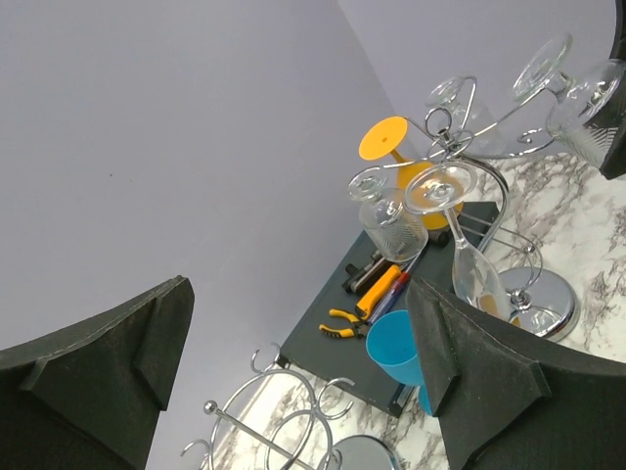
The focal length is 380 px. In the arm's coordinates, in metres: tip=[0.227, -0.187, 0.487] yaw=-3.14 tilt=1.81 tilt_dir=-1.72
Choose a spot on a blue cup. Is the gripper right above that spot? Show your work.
Blue cup: at (389, 343)
Going straight down, the gripper lands: below the image
Error right in the image ≈ -0.078 m
Error up in the image ≈ 0.251 m
Image right, in the arm's axes = (cos(yaw), sin(yaw)) = (cos(-3.14), sin(-3.14)) = (-1.000, -0.002)
Image up, in the arm's axes = (-sin(yaw), cos(yaw)) = (0.002, -1.000)
Move = error right × image right + error up × image up = -0.078 × (-1.000, -0.002) + 0.251 × (0.002, -1.000) = (0.079, -0.251) m
Target = tip + move = (0.227, -0.187) + (0.079, -0.251) = (0.306, -0.438) m
Length of the move = √(0.079² + (-0.251)²) = 0.263 m
Lined up (within 0.02 m)? 0.263 ≥ 0.02, so no
